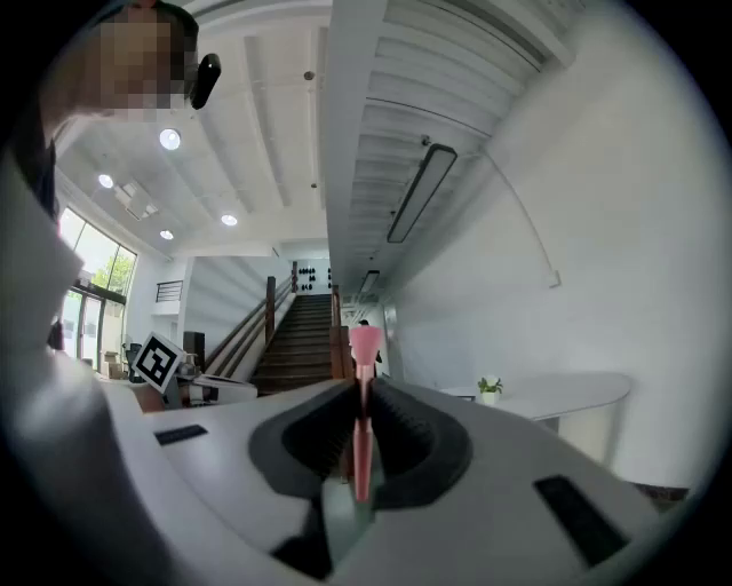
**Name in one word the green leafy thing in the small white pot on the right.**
Plant

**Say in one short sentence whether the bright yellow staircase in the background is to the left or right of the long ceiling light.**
The staircase is dark brown, not bright yellow, and it is to the left of the long ceiling light.

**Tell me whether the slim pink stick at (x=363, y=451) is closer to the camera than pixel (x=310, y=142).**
Yep.

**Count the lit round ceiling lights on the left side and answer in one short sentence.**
There are four lit round ceiling lights.

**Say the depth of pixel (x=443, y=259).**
2.03m.

